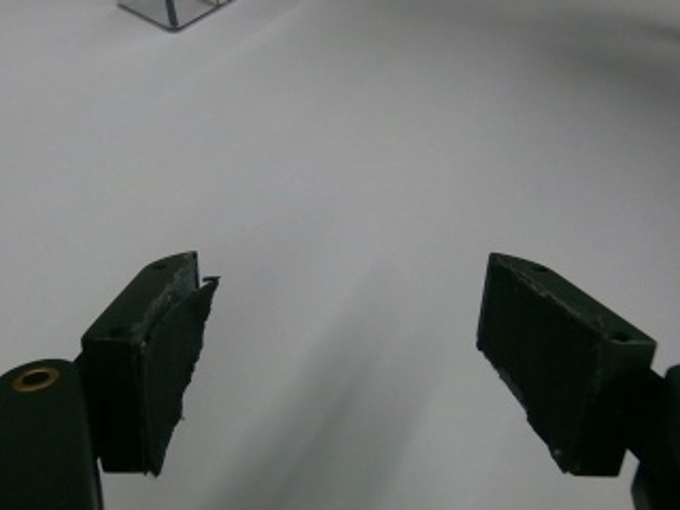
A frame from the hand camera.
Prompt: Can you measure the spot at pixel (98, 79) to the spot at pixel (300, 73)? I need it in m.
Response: Somewhere around 0.119 metres.

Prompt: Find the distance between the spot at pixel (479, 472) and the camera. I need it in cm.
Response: Looks like 16.6 centimetres.

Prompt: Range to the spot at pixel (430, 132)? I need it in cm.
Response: The spot at pixel (430, 132) sits about 26.5 centimetres away.

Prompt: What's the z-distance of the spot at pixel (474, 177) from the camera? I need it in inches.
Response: The depth is 9.8 inches.

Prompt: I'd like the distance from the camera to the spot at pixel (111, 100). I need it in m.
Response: The camera is 0.248 metres from the spot at pixel (111, 100).

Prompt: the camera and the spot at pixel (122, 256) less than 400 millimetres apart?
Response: Yes

